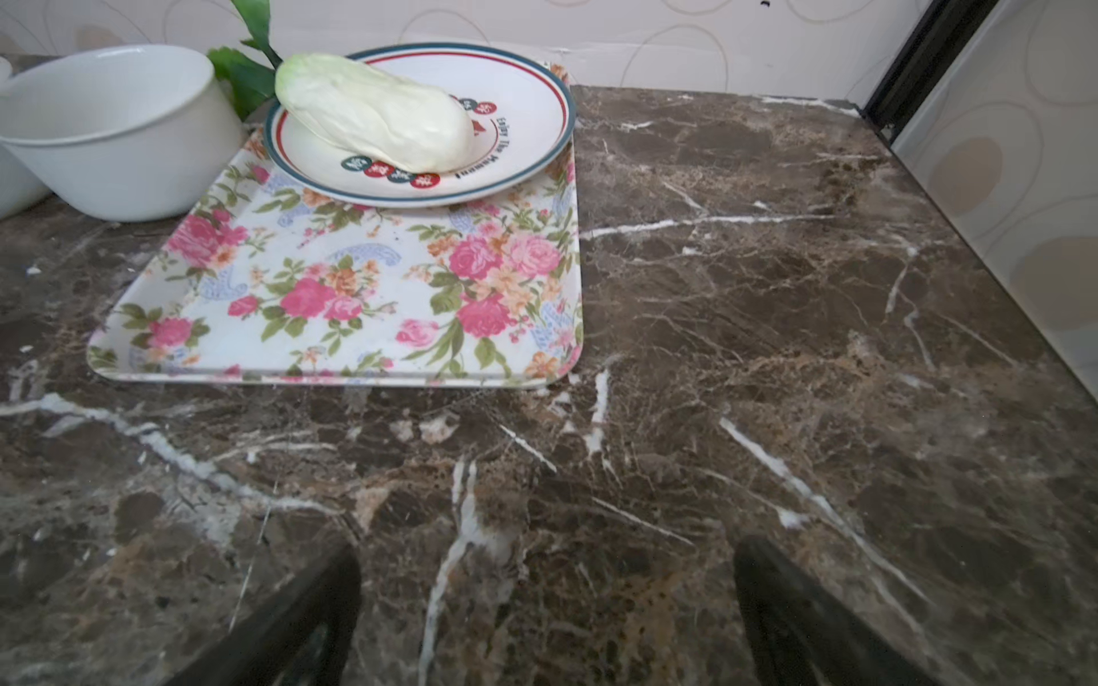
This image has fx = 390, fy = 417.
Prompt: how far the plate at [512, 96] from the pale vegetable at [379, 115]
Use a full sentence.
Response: A string stretched from the plate at [512, 96] to the pale vegetable at [379, 115] would measure 4.8 inches.

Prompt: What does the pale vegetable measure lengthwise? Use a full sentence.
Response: Measured end to end, the pale vegetable is approximately 5.0 inches.

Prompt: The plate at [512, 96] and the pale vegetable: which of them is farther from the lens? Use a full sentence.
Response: Depth comparison of the plate at [512, 96] and the pale vegetable: the farther is the plate.

